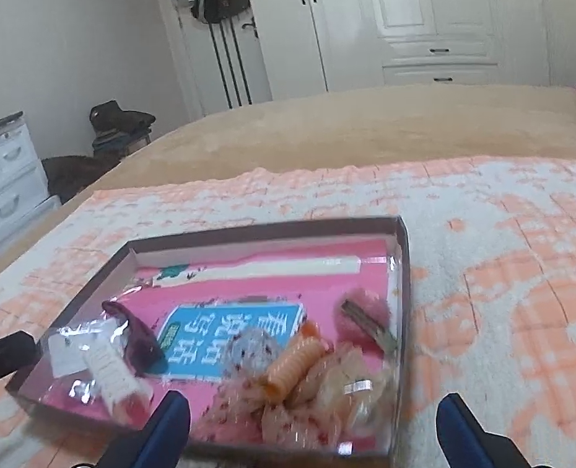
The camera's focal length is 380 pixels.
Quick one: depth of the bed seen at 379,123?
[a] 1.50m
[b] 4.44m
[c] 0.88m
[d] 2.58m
[c] 0.88m
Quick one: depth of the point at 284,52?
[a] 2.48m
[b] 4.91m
[a] 2.48m
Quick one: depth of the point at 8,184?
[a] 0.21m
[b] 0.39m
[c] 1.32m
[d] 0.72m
[c] 1.32m
